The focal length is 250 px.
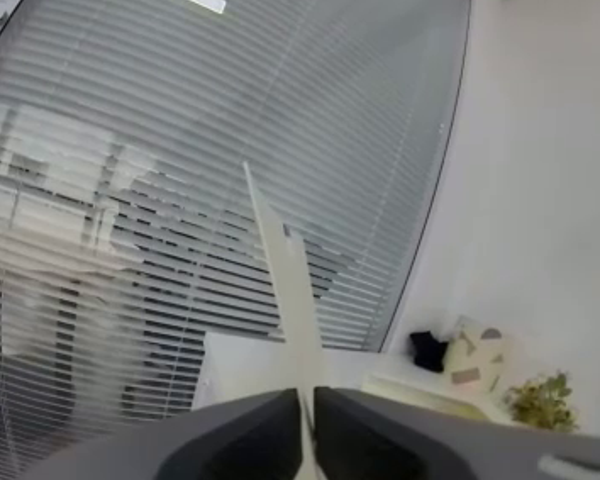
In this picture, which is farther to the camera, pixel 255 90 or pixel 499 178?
pixel 499 178

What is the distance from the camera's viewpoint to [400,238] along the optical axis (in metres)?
0.696

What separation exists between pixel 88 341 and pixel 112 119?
41.3 cm

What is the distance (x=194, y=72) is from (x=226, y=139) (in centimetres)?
14.7

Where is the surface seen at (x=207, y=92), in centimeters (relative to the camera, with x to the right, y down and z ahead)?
(-17.3, -28.4, 44.1)

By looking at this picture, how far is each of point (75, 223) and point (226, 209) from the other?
0.277 m

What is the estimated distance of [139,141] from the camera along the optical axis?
15.79 inches

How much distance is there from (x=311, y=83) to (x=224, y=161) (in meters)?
0.264

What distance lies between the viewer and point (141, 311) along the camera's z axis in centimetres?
42.5

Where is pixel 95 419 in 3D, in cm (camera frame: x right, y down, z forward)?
(-44.6, 37.9, 38.0)

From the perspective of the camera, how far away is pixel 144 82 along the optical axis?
1.275 feet

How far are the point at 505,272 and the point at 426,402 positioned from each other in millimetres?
588

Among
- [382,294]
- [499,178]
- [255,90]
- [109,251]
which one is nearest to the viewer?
[109,251]

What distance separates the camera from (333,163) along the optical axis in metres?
0.575

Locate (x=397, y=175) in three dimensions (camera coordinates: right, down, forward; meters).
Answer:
(0.262, -0.177, 0.664)

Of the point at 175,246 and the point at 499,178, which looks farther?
the point at 499,178

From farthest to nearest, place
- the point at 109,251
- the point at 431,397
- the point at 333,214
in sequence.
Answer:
1. the point at 333,214
2. the point at 109,251
3. the point at 431,397

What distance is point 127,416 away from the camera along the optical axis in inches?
16.27

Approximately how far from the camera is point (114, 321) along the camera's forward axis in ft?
1.317

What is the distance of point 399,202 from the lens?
0.677 meters

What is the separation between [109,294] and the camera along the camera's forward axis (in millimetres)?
396

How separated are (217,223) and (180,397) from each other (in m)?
0.394
